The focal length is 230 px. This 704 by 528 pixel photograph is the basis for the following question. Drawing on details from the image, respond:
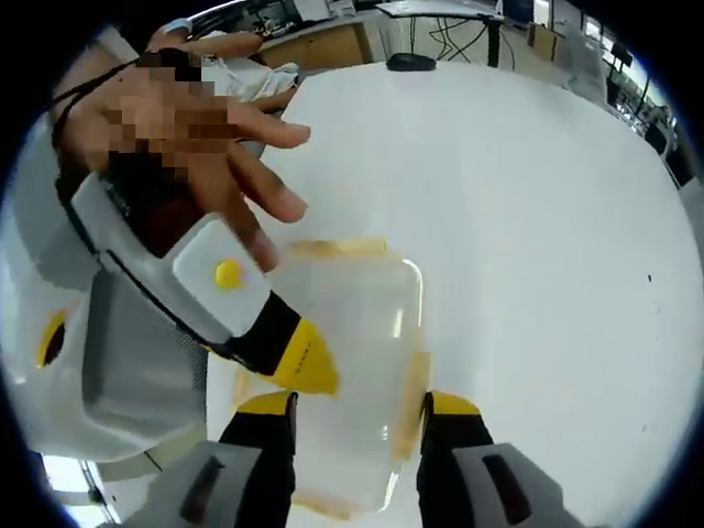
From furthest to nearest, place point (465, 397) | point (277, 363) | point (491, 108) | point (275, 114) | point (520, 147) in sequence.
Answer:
point (275, 114), point (491, 108), point (520, 147), point (465, 397), point (277, 363)

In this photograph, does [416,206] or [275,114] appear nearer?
[416,206]

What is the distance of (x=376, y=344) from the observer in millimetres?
188

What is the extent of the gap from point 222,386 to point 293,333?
210 mm

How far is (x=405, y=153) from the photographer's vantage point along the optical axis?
240 mm

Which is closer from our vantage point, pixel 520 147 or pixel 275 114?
pixel 520 147

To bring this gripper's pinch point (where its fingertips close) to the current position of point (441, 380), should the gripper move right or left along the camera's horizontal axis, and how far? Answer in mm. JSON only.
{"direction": "right", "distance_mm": 60}

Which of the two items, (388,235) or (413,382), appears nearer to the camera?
(413,382)

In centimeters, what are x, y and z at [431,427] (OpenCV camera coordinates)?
(2.9, 5.5, 7.0)

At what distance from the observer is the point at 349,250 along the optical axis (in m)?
0.219

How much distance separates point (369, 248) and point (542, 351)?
191 mm

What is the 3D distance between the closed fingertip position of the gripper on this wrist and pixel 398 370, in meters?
0.059

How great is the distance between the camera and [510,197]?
0.635ft

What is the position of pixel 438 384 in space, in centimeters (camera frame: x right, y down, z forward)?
(6.9, 8.6, 16.6)

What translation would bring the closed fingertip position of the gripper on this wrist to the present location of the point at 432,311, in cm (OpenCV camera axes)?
(5.5, -2.8, 5.7)

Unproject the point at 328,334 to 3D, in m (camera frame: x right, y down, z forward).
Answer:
(-0.022, 0.049, 0.201)

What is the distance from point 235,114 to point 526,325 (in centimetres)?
25.1

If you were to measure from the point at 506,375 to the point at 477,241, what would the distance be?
12.3 centimetres

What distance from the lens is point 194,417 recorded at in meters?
0.204

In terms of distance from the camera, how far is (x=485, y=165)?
211 millimetres

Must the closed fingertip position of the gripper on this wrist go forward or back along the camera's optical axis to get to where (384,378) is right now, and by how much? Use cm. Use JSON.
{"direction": "forward", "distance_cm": 5.1}

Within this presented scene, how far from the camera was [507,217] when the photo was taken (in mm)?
189

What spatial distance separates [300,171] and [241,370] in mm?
249

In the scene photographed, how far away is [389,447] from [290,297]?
0.167 m

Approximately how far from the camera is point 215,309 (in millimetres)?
53

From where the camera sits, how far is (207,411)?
0.681 feet

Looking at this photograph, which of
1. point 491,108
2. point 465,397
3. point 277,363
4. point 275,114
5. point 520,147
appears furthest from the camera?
point 275,114
